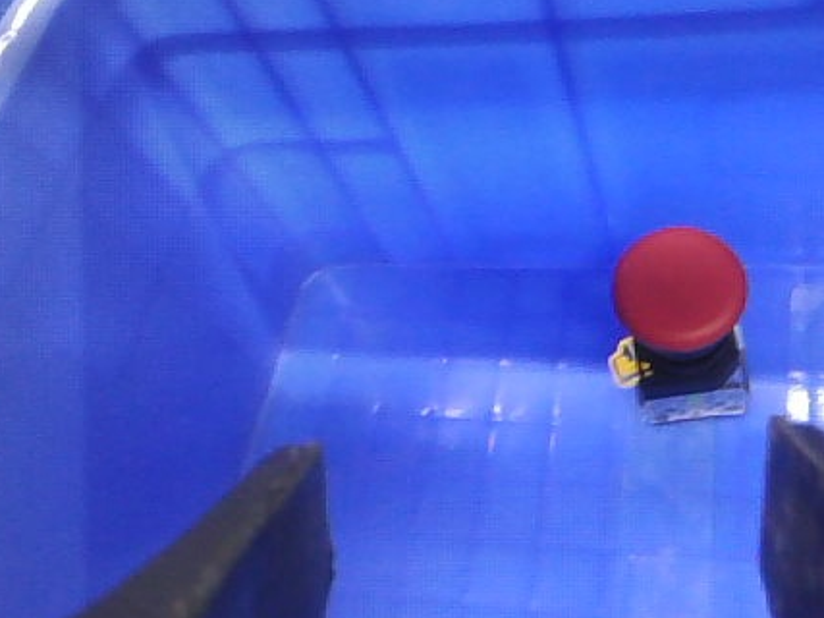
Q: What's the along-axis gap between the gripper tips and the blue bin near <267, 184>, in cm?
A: 22.4 centimeters
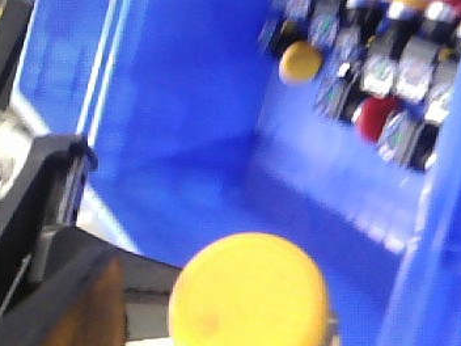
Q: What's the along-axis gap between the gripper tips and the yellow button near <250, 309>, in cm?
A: 1.7 centimeters
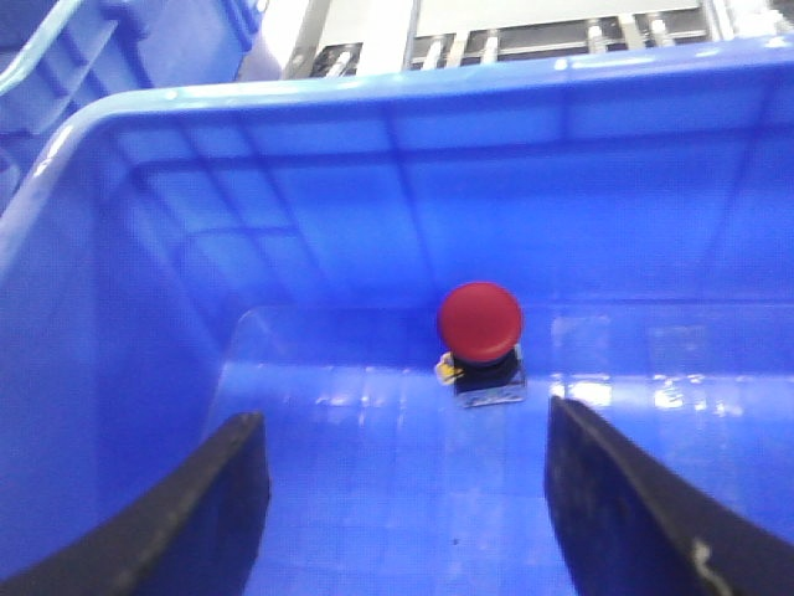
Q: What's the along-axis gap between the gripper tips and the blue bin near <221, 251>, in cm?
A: 21.9 centimeters
